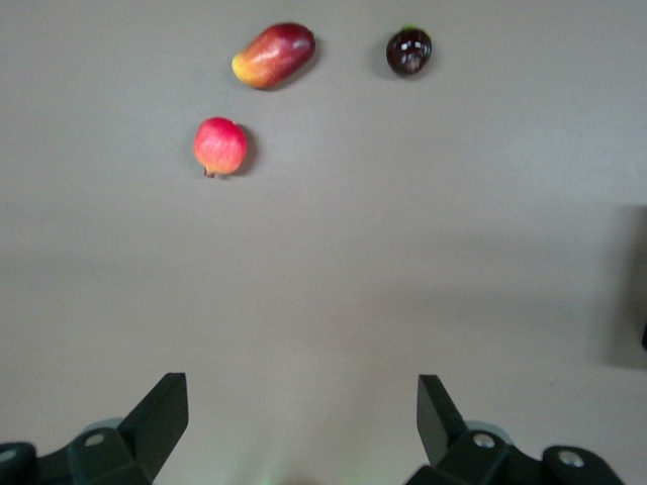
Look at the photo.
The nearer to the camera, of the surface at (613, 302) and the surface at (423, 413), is the surface at (423, 413).
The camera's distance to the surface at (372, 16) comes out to 56.1 cm.
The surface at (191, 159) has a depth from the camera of 62.0 cm.
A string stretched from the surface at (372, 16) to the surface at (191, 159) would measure 34.5 cm.
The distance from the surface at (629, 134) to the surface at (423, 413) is 61.0 cm.
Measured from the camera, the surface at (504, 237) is 59.4 cm away.
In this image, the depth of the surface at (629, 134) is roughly 55.3 cm.
